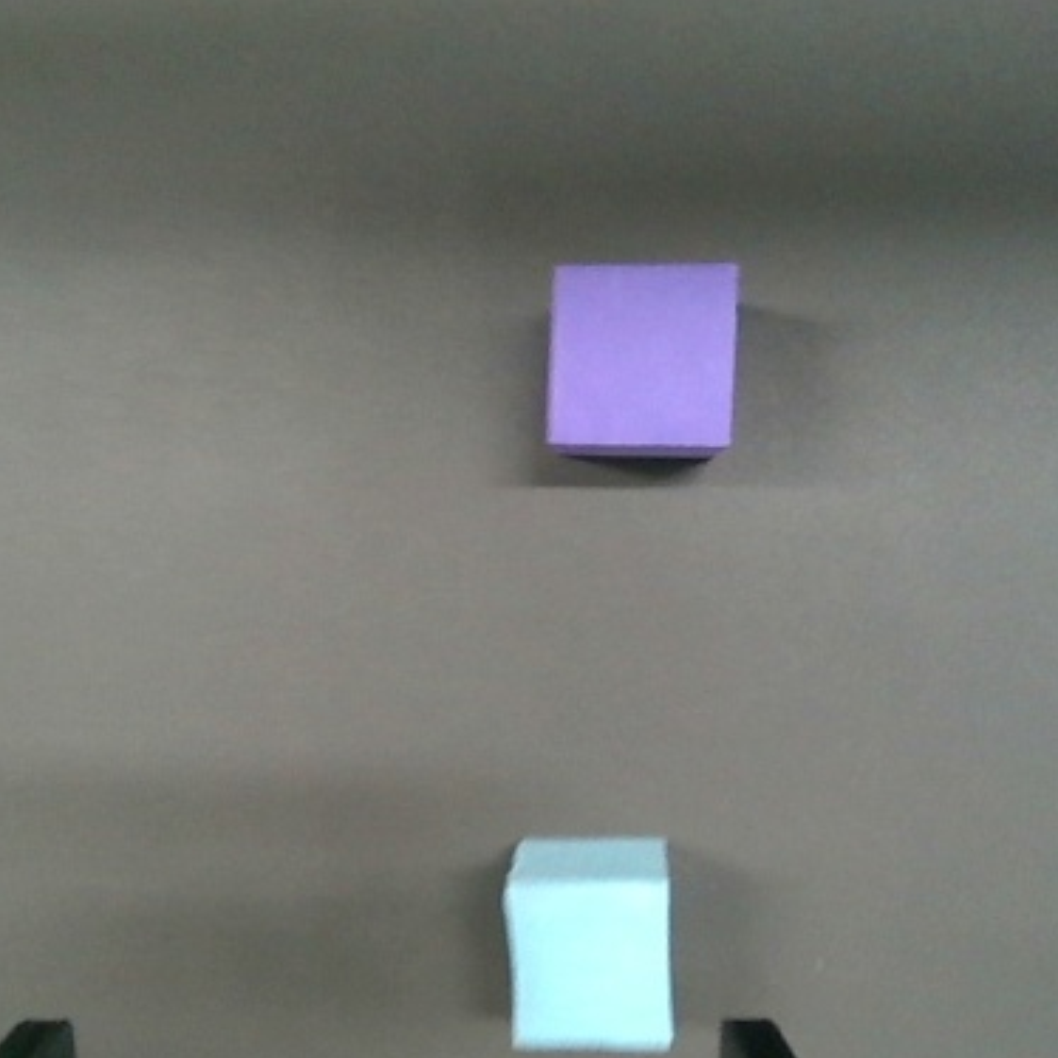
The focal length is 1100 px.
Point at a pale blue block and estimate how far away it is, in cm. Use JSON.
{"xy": [595, 946], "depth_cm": 38.9}
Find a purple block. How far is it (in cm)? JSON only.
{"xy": [646, 355], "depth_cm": 36.4}
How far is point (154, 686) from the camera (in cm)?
47.0
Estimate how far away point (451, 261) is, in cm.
42.8
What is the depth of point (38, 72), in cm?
44.3
